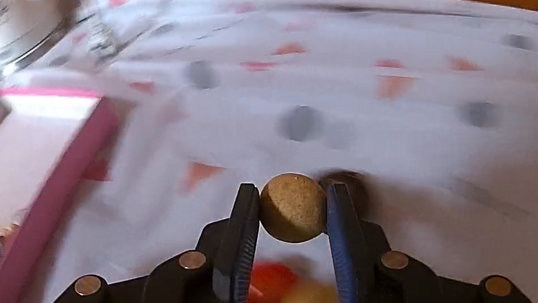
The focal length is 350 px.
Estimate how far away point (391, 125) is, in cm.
24.7
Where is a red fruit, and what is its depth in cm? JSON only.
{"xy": [272, 278], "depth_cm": 15.4}
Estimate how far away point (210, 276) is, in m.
0.07
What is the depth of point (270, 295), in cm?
15.0
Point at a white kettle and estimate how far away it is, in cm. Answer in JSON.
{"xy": [5, 5], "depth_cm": 33.0}
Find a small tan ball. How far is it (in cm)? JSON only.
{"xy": [291, 209], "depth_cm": 11.0}
